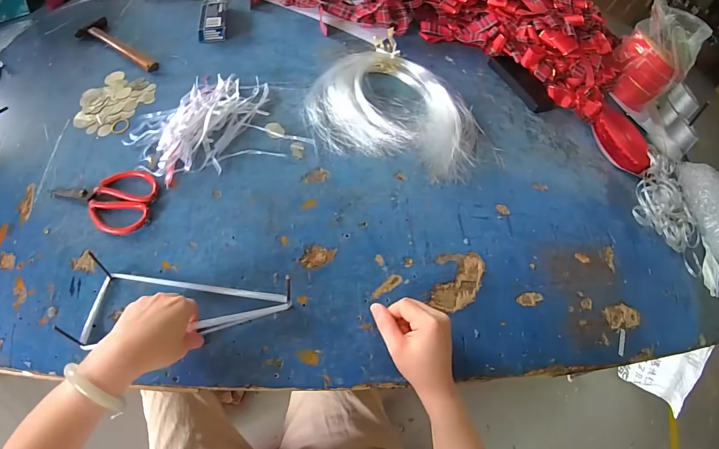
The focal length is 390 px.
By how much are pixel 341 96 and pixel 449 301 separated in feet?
1.114

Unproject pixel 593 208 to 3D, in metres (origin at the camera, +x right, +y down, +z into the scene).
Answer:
(0.428, -0.044, 0.625)

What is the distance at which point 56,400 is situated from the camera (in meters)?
0.217

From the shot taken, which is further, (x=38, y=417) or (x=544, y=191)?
(x=544, y=191)

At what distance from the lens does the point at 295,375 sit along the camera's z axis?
0.391 m

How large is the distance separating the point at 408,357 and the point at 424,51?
1.991 feet

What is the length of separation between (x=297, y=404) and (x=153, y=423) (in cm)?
23.7

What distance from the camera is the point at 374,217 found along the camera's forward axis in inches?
19.94

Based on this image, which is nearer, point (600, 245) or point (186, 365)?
point (186, 365)

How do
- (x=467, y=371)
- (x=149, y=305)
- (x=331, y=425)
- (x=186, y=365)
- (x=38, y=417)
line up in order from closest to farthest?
(x=38, y=417)
(x=149, y=305)
(x=186, y=365)
(x=467, y=371)
(x=331, y=425)

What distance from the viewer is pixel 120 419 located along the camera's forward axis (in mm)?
838

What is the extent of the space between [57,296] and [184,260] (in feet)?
0.568

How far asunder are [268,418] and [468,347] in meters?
0.650

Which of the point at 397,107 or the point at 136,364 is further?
the point at 397,107

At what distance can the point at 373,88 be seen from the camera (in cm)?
63.3

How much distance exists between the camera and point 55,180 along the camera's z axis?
43.6 centimetres

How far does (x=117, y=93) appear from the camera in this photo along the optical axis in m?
0.534

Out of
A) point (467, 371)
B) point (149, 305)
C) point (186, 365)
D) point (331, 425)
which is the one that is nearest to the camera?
point (149, 305)

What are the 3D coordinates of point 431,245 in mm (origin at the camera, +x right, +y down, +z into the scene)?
(94, 25, 506)

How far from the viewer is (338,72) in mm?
630

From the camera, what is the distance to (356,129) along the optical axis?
1.836ft

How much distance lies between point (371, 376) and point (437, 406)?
81mm

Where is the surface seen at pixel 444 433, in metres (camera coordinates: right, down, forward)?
(0.096, 0.213, 0.362)
